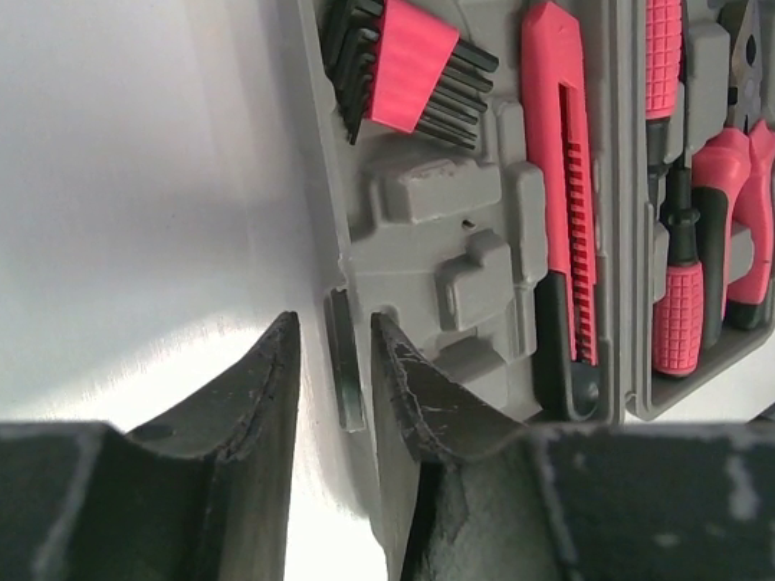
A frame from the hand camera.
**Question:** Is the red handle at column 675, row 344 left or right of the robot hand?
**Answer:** right

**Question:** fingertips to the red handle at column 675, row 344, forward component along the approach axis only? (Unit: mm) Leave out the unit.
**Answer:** 49

